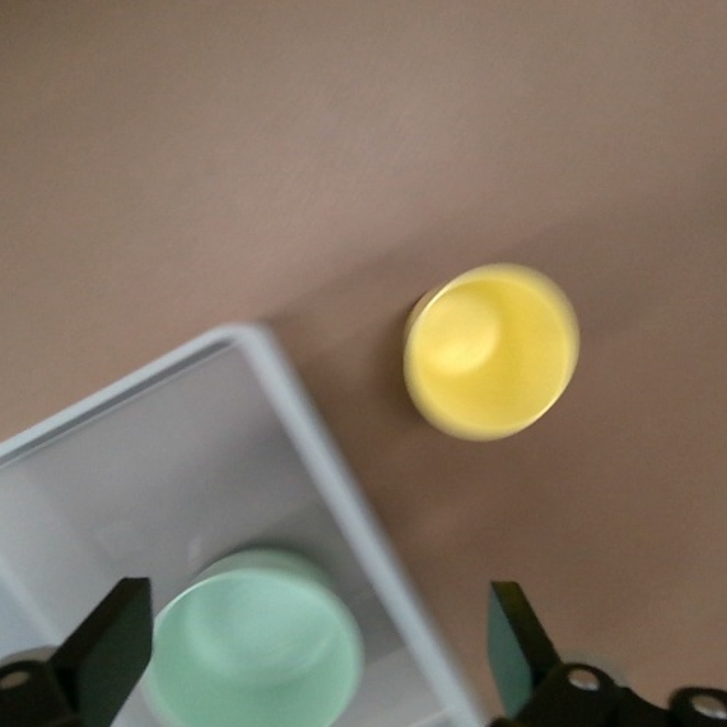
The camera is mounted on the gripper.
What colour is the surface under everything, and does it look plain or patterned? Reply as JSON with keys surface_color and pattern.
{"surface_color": "brown", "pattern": "plain"}

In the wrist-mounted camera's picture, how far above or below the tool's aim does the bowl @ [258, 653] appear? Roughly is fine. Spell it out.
Fourteen centimetres down.

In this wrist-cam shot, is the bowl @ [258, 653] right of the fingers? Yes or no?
No.

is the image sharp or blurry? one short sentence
The image is somewhat blurry, with soft edges on the objects.

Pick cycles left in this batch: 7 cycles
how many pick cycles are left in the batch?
7 cycles

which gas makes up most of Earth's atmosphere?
nitrogen

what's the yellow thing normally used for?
holding drinks

